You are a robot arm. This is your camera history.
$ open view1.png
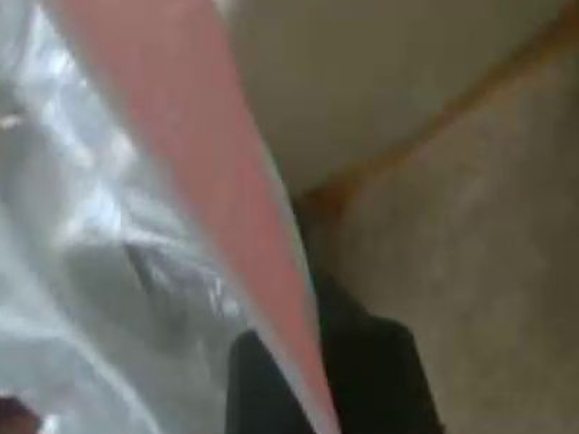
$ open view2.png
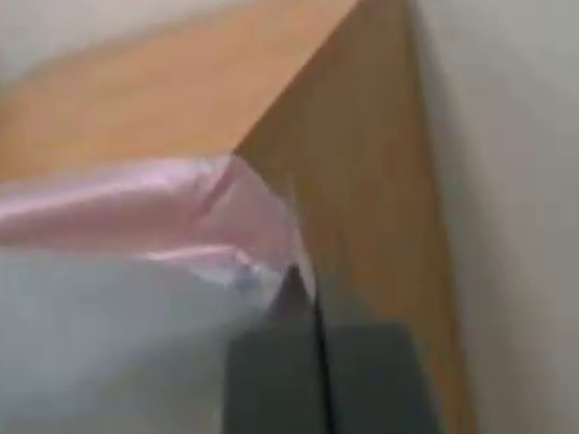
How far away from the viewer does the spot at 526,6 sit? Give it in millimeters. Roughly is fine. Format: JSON {"value_mm": 542}
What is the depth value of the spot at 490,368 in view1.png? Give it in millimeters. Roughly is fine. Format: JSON {"value_mm": 595}
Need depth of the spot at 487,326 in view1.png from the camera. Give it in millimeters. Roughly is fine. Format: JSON {"value_mm": 604}
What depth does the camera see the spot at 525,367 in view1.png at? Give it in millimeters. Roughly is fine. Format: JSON {"value_mm": 570}
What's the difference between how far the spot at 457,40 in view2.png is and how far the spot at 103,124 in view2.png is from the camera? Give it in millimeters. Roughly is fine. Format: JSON {"value_mm": 130}
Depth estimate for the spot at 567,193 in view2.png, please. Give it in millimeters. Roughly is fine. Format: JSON {"value_mm": 579}
